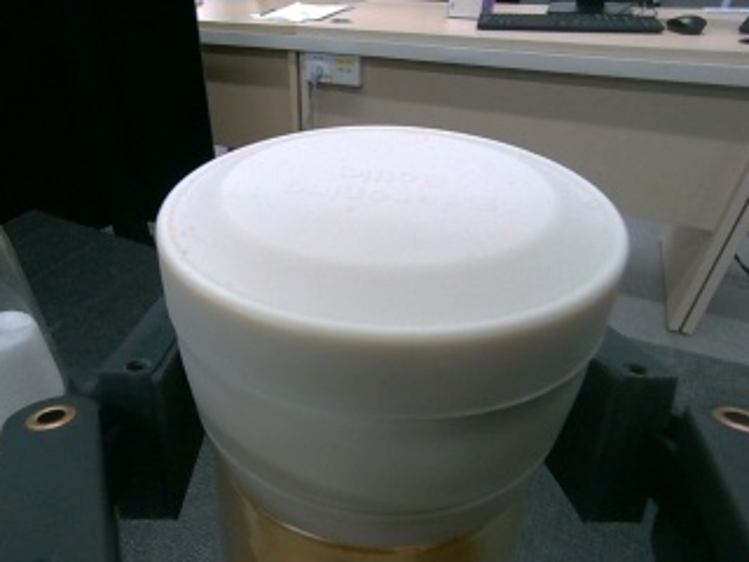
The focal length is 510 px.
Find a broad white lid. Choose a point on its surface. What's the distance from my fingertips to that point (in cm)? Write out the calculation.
Where the fingertips would meet: at (353, 310), depth ~ 11.2 cm
Broad white lid: at (394, 230), depth ~ 6.6 cm
Ahead = object depth - fingertip depth = 6.6 - 11.2 = -4.6 cm
Right of the fingertips ~ 0.2 cm
Down from the fingertips ~ -1.3 cm
Total distance = sqrt(ahead**2 + right**2 + down**2) = sqrt((-4.6)**2 + 0.2**2 + (-1.3)**2) = 4.8 cm
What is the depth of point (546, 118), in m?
1.238
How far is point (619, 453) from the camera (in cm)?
7.5
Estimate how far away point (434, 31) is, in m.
1.275
